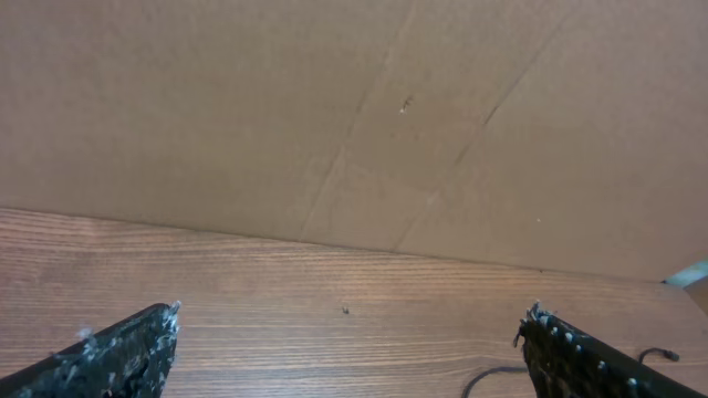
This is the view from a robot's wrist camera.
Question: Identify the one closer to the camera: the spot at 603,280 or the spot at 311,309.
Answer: spot at 311,309

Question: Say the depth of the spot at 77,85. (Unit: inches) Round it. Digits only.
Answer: 12

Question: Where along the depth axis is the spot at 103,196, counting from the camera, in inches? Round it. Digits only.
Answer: 15

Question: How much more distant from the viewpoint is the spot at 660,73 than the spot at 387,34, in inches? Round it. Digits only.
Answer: 3

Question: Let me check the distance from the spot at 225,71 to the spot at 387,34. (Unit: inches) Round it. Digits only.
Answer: 6

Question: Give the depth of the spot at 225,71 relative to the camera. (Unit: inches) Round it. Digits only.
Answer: 12

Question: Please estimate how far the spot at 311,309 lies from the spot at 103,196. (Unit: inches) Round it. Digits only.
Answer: 10

